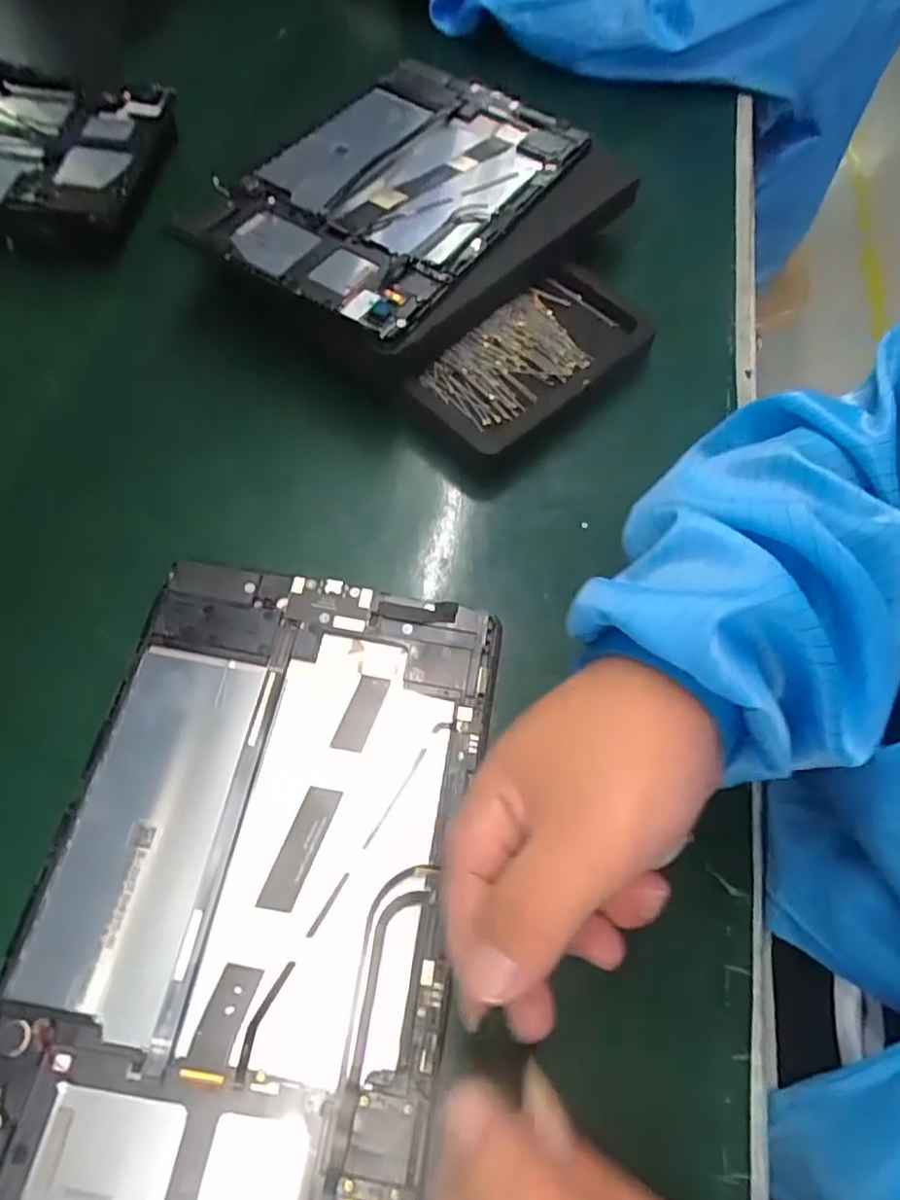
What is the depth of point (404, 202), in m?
0.394
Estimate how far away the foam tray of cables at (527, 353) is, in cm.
38.3
